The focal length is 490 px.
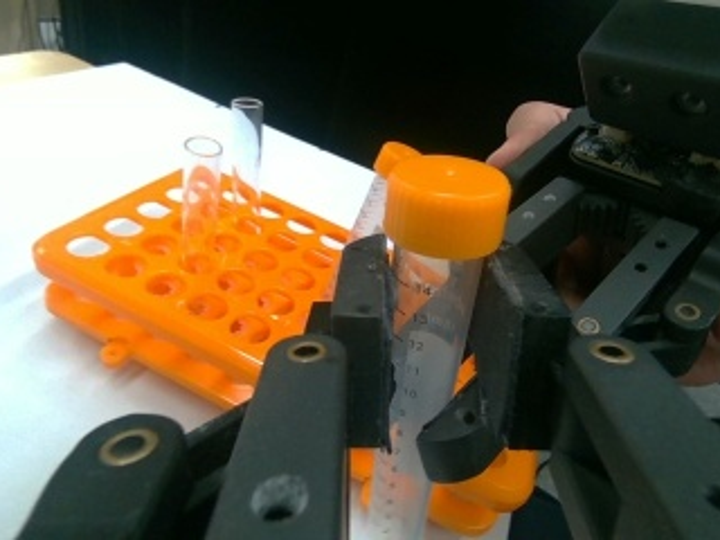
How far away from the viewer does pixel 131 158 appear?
39.2 cm

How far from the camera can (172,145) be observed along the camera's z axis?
0.424m

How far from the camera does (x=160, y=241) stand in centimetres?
25.3

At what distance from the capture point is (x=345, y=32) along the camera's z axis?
1053mm

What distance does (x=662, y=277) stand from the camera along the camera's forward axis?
11.7 centimetres

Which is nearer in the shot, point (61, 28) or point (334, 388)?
point (334, 388)

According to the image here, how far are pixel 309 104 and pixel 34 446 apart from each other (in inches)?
42.37

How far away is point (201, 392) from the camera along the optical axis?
0.740 ft

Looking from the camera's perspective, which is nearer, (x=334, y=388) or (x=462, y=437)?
(x=334, y=388)

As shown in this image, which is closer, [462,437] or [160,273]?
[462,437]

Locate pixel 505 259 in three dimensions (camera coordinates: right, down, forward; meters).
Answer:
(0.027, -0.002, 0.089)

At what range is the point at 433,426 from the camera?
0.103 meters

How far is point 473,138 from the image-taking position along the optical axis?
102.0 cm

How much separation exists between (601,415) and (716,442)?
0.012 metres

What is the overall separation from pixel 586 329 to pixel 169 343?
17.2cm

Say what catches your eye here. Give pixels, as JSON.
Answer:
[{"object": "clear graduated tube", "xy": [430, 338]}]

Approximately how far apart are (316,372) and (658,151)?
12.9cm

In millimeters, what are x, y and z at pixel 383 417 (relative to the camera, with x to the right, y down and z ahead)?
(4, 25, 82)
